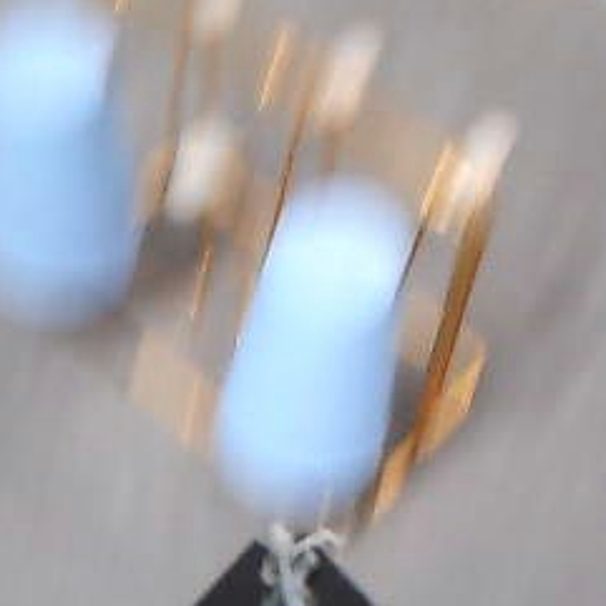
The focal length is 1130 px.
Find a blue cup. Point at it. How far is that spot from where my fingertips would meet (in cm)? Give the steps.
Where the fingertips would meet: at (293, 567), depth ≈ 13.4 cm
Blue cup: at (305, 403), depth ≈ 48.3 cm
Forward = object depth - fingertip depth = 48.3 - 13.4 = 34.9 cm
Right of the fingertips ≈ 0.5 cm
Down from the fingertips ≈ -0.2 cm
Distance = √(forward² + right² + down²) = √(34.9² + 0.5² + (-0.2)²) = 34.9 cm
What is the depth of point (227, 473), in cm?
56.6
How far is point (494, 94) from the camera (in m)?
0.757
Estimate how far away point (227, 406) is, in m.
0.517
